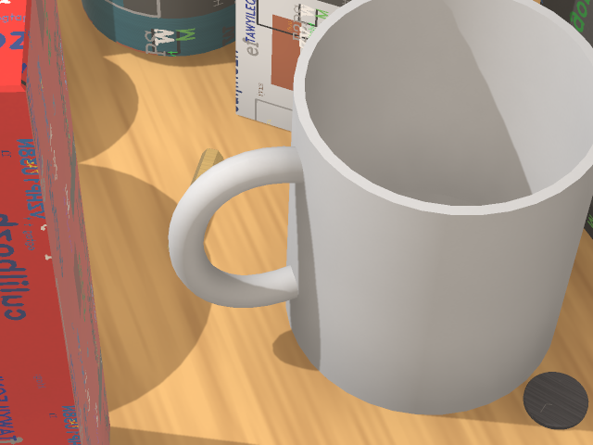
What's the range from the camera to the surface at <357, 280>, in cm?
About 42.8 centimetres
How far does the camera sit from the coin at <555, 400>, in cm?
About 47.1 centimetres
I need to know which of the surface at <332, 192> and the surface at <248, 235> is farther from the camera.
The surface at <248, 235>
Find the depth of the mug at <425, 136>. Measure in cm.
About 49.5 centimetres
Is the surface at <503, 342> at less than 100 centimetres from the camera? Answer yes or no.
Yes
